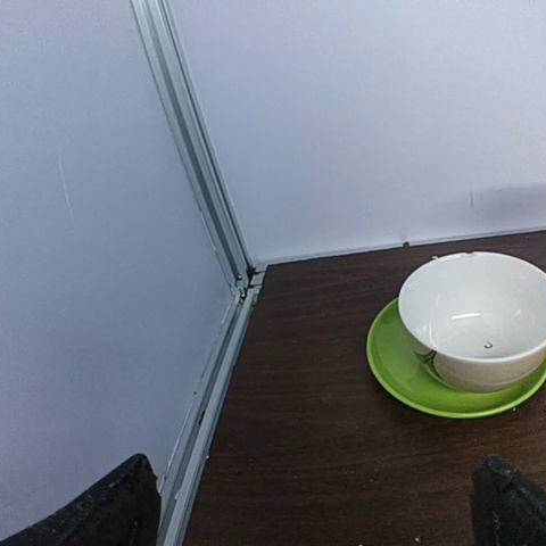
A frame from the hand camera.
- Can you tell me whether the white bowl located at (481, 313) is within 9.7 cm of the gripper's fingertips in a straight line?
[A] Yes
[B] No
- B
- Imagine sliding the white bowl located at (481, 313) to where the green saucer located at (396, 366) is: how far left/right, up/down and forward/back does it go, by the camera's axes?
[A] 7 cm to the left, 4 cm up, 0 cm back
[B] 7 cm to the left, 4 cm down, 0 cm back
[C] 7 cm to the right, 4 cm up, 0 cm back
[D] 7 cm to the right, 4 cm down, 0 cm back
- B
